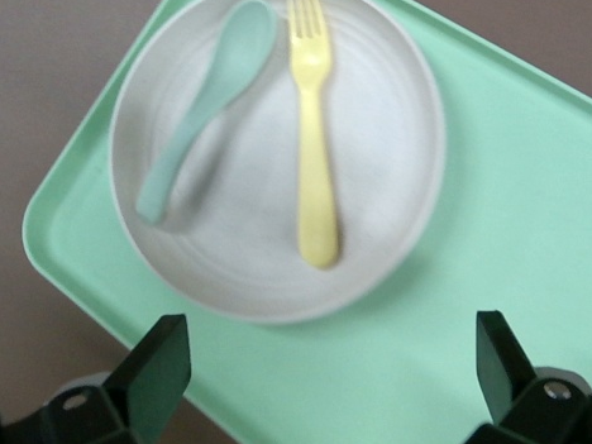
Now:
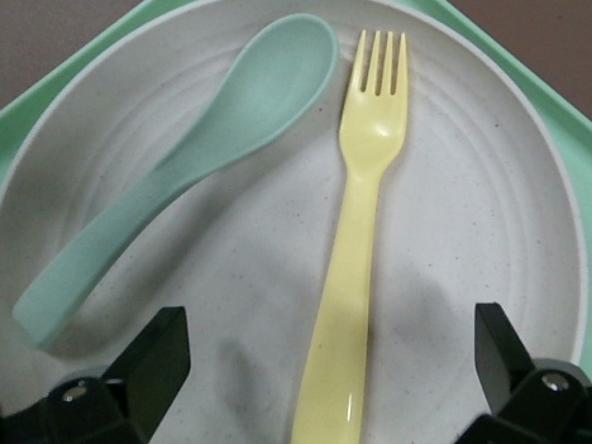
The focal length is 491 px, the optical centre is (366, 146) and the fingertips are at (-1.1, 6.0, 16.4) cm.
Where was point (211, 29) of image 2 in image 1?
[198, 23]
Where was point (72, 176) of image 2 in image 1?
[143, 131]
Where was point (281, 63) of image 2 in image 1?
[245, 34]
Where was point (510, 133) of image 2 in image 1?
[395, 42]
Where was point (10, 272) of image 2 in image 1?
[128, 188]
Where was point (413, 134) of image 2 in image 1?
[337, 56]
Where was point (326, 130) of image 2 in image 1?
[283, 67]
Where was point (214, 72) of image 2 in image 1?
[207, 49]
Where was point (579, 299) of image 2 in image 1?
[439, 138]
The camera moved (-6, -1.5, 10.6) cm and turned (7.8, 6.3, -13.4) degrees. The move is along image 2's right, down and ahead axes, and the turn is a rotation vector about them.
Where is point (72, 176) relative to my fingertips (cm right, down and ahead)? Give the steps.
In image 1: (143, 131)
Lens distortion: small
With the camera's turn undone = (143, 131) rotated by (-7.8, -6.3, 13.4) degrees = (78, 138)
Shift in y = 138 - 176 = -38 px
Pixels from centre = 138 - 146 = -8 px
Depth = (focal length * move down - pixels from centre * move ahead) / shift = (491 * (-1.5) - (-8) * 10.6) / (-38) = (-736.5 - (-84.8)) / (-38) = -651.7 / (-38) = 17.2 cm
Right of the camera = (x - centre x) * depth / focal length = (72 - 366) * 17.2 / 491 = -10.3 cm
Down from the camera = (y - centre y) * depth / focal length = (176 - 146) * 17.2 / 491 = 1.1 cm
Offset = (right, down, depth) - fingertips = (-10.3, 1.1, 17.2) - (-1.1, 6.0, 16.4) = (-9.2, -4.9, 0.8) cm
Between the fingers? no
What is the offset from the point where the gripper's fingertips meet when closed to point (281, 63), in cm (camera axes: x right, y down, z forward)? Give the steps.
In image 1: (245, 34)
Lens distortion: small
With the camera's turn undone = (245, 34) rotated by (-7.8, -6.3, 13.4) degrees = (212, 69)
Shift in x = 212 - 281 = -69 px
Pixels from centre = 212 - 366 = -154 px
Depth = (focal length * move right - pixels from centre * move ahead) / shift = (491 * (-6) - (-154) * 10.6) / (-69) = (-2946 - (-1632.4)) / (-69) = -1313.6 / (-69) = 19.0 cm
Right of the camera = (x - centre x) * depth / focal length = (281 - 366) * 19.0 / 491 = -3.3 cm
Down from the camera = (y - centre y) * depth / focal length = (63 - 146) * 19.0 / 491 = -3.2 cm
Offset = (right, down, depth) - fingertips = (-3.3, -3.2, 19.0) - (-1.1, 6.0, 16.4) = (-2.2, -9.2, 2.6) cm
Between the fingers? no
